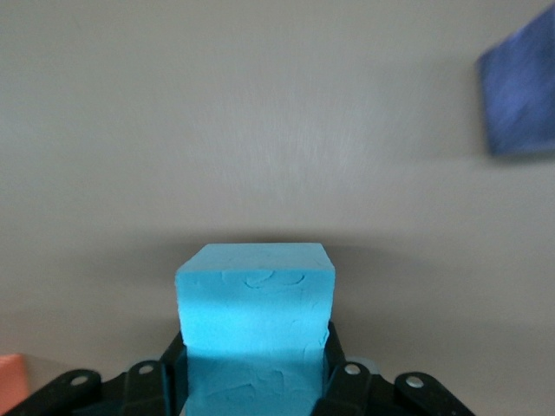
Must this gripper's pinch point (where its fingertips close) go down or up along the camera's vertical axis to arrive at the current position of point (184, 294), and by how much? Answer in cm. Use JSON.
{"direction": "up", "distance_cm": 3.2}

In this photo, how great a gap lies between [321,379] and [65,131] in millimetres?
200

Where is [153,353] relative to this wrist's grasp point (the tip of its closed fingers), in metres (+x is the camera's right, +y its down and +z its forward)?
(-0.069, 0.026, 0.045)

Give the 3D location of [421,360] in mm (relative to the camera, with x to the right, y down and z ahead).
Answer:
(87, 92, 207)

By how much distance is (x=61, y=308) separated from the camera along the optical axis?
0.209 meters

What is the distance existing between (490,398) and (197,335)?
0.194 meters

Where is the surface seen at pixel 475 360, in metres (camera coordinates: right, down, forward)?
(0.121, 0.092, 0.206)

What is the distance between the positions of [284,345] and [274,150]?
0.378 feet

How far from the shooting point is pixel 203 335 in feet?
0.414

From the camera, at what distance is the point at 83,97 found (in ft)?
0.663

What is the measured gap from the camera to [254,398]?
0.425 ft

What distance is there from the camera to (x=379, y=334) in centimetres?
20.6

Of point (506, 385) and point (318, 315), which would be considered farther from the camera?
point (506, 385)

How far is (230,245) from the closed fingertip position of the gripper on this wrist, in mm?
48

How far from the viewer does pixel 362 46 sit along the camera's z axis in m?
0.198

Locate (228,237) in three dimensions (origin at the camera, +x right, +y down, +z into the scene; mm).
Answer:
(-31, 16, 205)

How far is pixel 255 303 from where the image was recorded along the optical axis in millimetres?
124

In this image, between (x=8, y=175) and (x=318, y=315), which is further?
(x=8, y=175)

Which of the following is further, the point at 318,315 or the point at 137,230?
the point at 137,230

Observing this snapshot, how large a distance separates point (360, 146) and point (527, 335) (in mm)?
156

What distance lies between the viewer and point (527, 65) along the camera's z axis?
0.161 metres

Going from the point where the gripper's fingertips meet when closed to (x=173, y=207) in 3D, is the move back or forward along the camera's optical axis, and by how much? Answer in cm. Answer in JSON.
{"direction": "forward", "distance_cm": 4.0}

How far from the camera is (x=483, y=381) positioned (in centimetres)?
20.7

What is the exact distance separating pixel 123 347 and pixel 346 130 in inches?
7.56

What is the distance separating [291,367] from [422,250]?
11.7 cm
